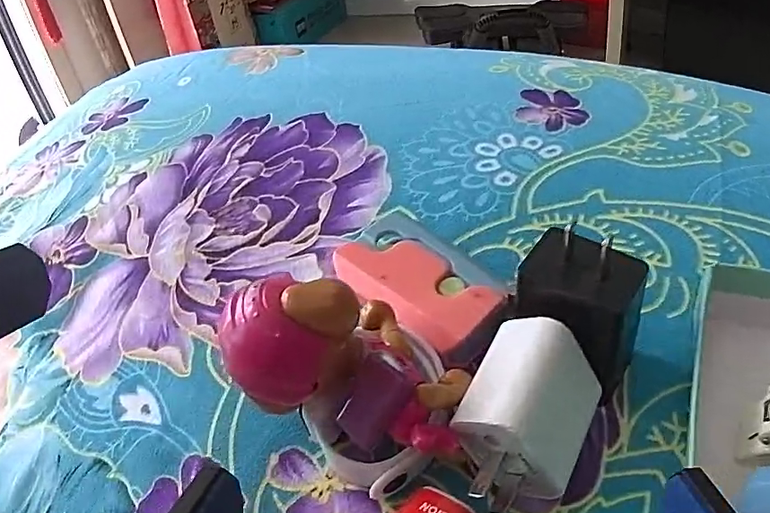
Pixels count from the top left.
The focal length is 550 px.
In a y-up frame laid over the photo, is the y component of the offset vector from the black plug adapter at (583,287) toward the pink-haired doll negative or positive?
negative
Putting the white plug adapter at (530,405) into the spot the pink-haired doll currently occupies means moving it which way in the image, left or right?
left
Using column numbers that increase to the right, is the column of the white plug adapter at (530,405) the bigger number compared with the pink-haired doll?
yes
Putting the black plug adapter at (583,287) into the spot the salmon block at (414,287) currently occupies means moving it which way in the image, left or right?
left
Which object has less sideways clearance from the picture's right border, the black plug adapter at (583,287) or the salmon block at (414,287)?
the black plug adapter
